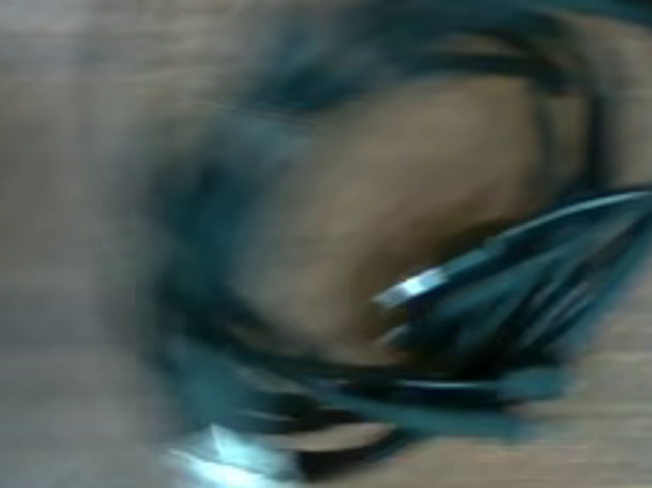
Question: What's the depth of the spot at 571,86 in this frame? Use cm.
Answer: 20.5

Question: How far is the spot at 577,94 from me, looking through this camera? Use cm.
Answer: 20.5

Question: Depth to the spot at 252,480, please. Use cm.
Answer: 22.7

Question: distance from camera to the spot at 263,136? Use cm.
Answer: 21.2

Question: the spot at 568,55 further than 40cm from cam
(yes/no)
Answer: No

